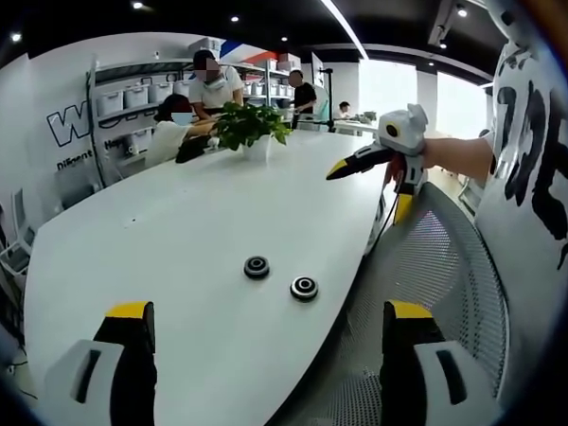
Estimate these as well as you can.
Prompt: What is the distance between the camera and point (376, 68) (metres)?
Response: 3.744 metres.

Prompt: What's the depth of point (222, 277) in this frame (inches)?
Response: 12.8 inches.

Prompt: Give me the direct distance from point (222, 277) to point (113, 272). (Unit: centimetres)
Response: 26.8 centimetres.

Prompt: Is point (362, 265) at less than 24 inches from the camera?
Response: Yes.

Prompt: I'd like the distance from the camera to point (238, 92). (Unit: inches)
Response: 58.7 inches.

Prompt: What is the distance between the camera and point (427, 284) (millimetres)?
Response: 181 millimetres.

